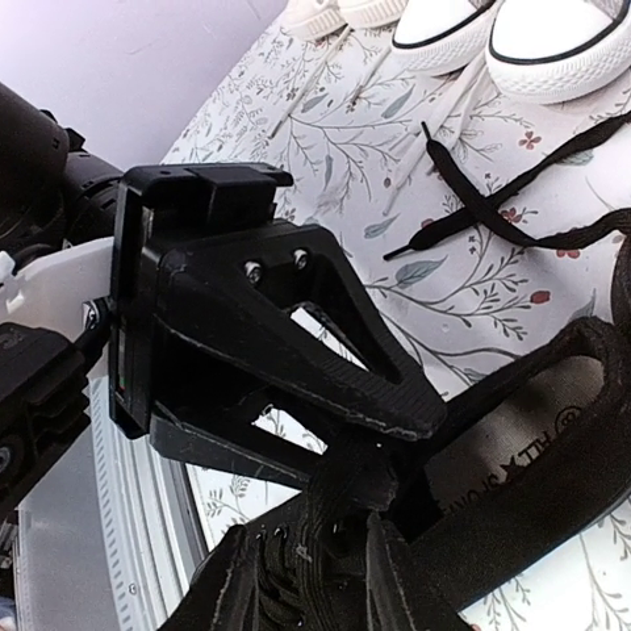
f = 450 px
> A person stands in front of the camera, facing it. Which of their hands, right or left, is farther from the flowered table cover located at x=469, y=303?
right
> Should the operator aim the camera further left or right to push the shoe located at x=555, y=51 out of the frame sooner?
left
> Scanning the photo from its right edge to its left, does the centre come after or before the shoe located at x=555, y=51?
after
